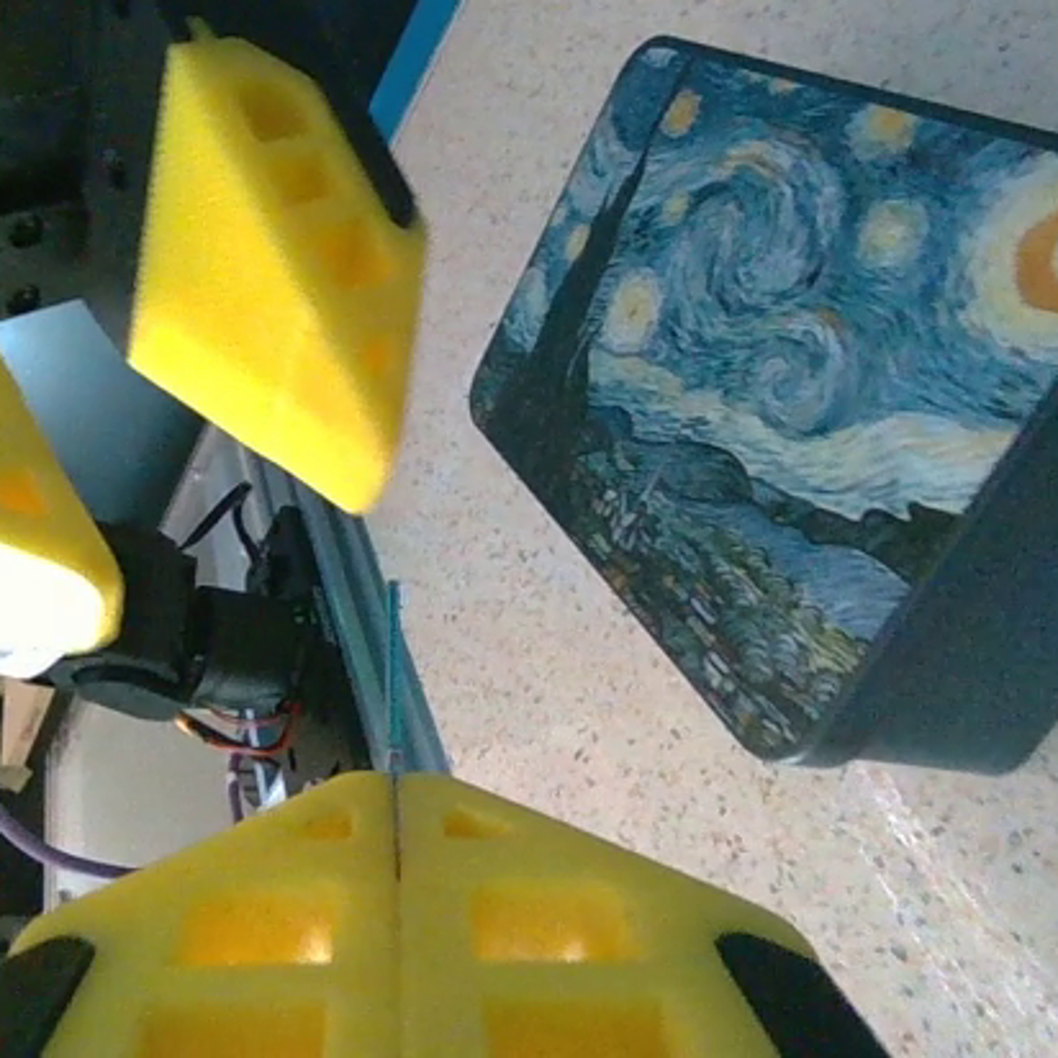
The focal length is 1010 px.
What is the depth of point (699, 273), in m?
0.248
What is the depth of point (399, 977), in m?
0.059
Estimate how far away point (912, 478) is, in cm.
18.6
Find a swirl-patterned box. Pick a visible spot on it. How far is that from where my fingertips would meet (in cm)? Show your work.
Where the fingertips would meet: pixel (401, 825), depth ≈ 9.3 cm
Swirl-patterned box: pixel (841, 365), depth ≈ 20.6 cm
Forward = object depth - fingertip depth = 20.6 - 9.3 = 11.3 cm
Right of the fingertips ≈ 9.2 cm
Down from the fingertips ≈ -5.2 cm
Straight-line distance = √(forward² + right² + down²) = √(11.3² + 9.2² + (-5.2)²) = 15.5 cm
